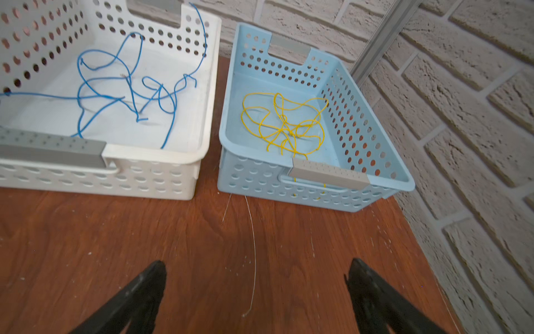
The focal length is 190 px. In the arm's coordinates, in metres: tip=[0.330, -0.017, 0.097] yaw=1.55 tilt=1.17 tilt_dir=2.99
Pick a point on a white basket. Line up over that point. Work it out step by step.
White basket: at (161, 179)
Going straight down, the gripper lands at: (227, 294)
Error right in the image ≈ -0.072 m
Error up in the image ≈ 0.070 m
Image right, in the arm's axes = (cos(yaw), sin(yaw)) = (cos(1.55), sin(1.55)) = (0.021, 1.000)
Image up, in the arm's axes = (-sin(yaw), cos(yaw)) = (-1.000, 0.021)
Move = error right × image right + error up × image up = -0.072 × (0.021, 1.000) + 0.070 × (-1.000, 0.021) = (-0.072, -0.071) m
New position = tip + move = (0.330, -0.017) + (-0.072, -0.071) = (0.258, -0.088) m
Distance to move = √((-0.072)² + (-0.071)²) = 0.101 m
Already lined up (within 0.02 m)? 0.101 ≥ 0.02, so no
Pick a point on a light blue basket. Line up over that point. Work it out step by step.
Light blue basket: at (260, 185)
Going straight down, the gripper lands at: (227, 294)
Error right in the image ≈ 0.018 m
Error up in the image ≈ 0.086 m
Image right, in the arm's axes = (cos(yaw), sin(yaw)) = (cos(1.55), sin(1.55)) = (0.021, 1.000)
Image up, in the arm's axes = (-sin(yaw), cos(yaw)) = (-1.000, 0.021)
Move = error right × image right + error up × image up = 0.018 × (0.021, 1.000) + 0.086 × (-1.000, 0.021) = (-0.086, 0.020) m
New position = tip + move = (0.330, -0.017) + (-0.086, 0.020) = (0.244, 0.003) m
Distance to move = √((-0.086)² + 0.020²) = 0.088 m
Already lined up (within 0.02 m)? 0.088 ≥ 0.02, so no
